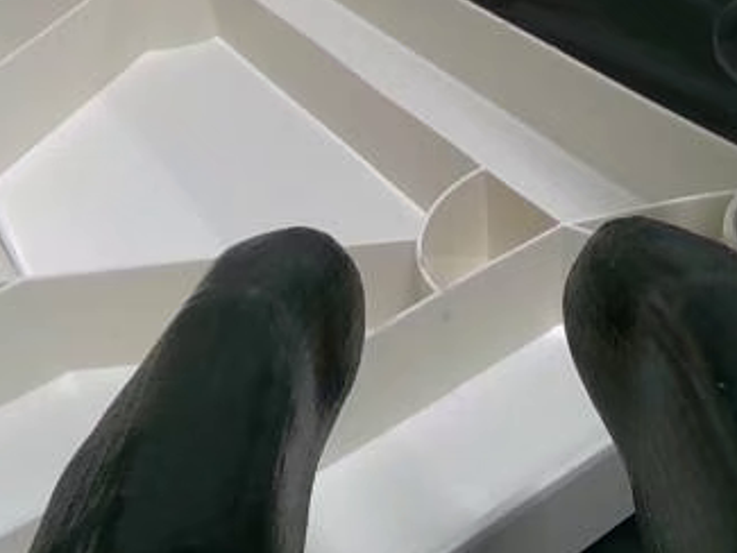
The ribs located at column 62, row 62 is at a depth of 300 mm.
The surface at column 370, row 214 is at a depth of 240 mm.
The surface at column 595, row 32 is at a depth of 296 mm.
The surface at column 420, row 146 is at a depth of 235 mm.
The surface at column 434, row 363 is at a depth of 179 mm.
